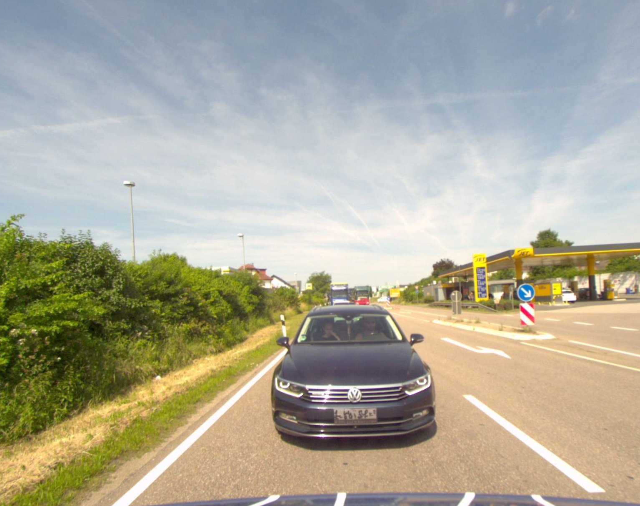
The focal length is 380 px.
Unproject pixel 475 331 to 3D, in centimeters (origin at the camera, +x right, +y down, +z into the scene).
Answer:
(665, 337, 1547)

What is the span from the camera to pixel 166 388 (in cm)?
847

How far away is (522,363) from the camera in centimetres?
853

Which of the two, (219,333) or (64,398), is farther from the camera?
(219,333)

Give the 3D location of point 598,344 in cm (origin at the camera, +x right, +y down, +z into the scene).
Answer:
(884, 287, 1122)

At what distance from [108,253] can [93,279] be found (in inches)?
43.3

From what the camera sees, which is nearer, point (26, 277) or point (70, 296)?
point (26, 277)

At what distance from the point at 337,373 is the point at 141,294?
36.8ft

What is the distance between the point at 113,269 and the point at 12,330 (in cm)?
439

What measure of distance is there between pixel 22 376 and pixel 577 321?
22992 mm

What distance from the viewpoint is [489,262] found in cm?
4370

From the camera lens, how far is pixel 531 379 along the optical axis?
6.88 m

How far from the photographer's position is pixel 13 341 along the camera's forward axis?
6596 mm

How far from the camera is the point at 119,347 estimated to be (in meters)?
10.4

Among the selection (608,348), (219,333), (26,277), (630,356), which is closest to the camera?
(26,277)

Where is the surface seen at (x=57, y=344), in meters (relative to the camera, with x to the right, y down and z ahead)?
(-5.31, 1.90, 7.84)

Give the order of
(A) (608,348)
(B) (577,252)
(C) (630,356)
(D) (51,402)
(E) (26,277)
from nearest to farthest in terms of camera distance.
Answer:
(D) (51,402), (E) (26,277), (C) (630,356), (A) (608,348), (B) (577,252)

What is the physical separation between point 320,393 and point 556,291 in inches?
1587

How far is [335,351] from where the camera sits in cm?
561

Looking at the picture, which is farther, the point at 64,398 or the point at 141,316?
the point at 141,316

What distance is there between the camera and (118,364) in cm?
983

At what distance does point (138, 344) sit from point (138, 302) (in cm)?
170

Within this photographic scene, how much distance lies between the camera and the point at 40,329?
7.23 m
